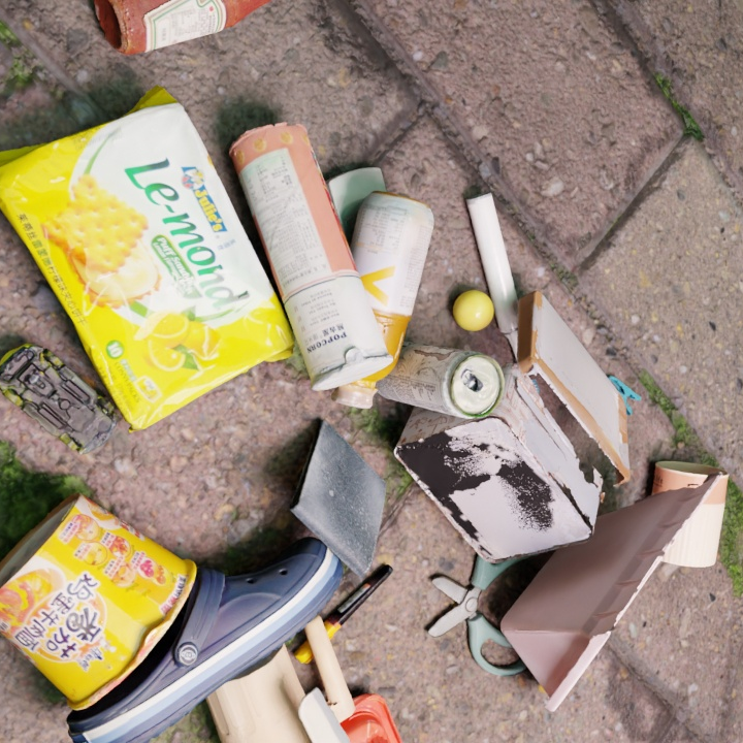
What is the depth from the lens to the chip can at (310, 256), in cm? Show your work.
Edge pixels: (261, 126), (354, 381)
Actual size across the line of sight ≈ 22.5 cm
Apparent size = √((354 - 261)² + (381 - 126)²) = 271 px
Focal length ≈ 950 px
Depth = focal length × actual size / apparent size = 950 × 22.5 / 271 = 78.9 cm
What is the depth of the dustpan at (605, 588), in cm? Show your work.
Edge pixels: (719, 471), (546, 707)
Actual size across the line of sight ≈ 29.4 cm
Apparent size = √((719 - 546)² + (707 - 471)²) = 293 px
Depth = focal length × actual size / apparent size = 950 × 29.4 / 293 = 95.3 cm
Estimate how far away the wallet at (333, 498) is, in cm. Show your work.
Edge pixels: (322, 421), (364, 577)
Actual size across the line of sight ≈ 14.6 cm
Apparent size = √((364 - 322)² + (577 - 421)²) = 162 px
Depth = focal length × actual size / apparent size = 950 × 14.6 / 162 = 85.6 cm
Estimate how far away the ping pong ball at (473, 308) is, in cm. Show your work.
Edge pixels: (451, 310), (494, 310)
Actual size across the line of sight ≈ 4.2 cm
Apparent size = 494 - 451 = 43 px
Depth = focal length × actual size / apparent size = 950 × 4.2 / 43 = 92.8 cm
